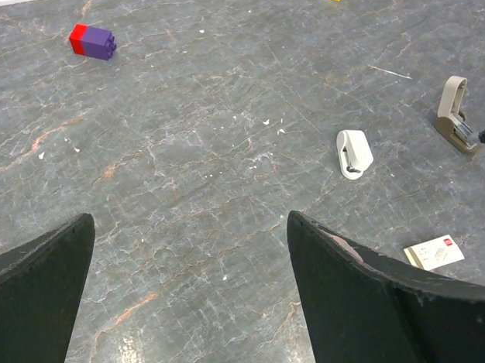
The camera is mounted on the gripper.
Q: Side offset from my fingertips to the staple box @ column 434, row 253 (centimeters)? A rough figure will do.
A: 28 centimeters to the right.
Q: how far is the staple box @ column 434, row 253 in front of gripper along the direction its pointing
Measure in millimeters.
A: Approx. 95 millimeters.
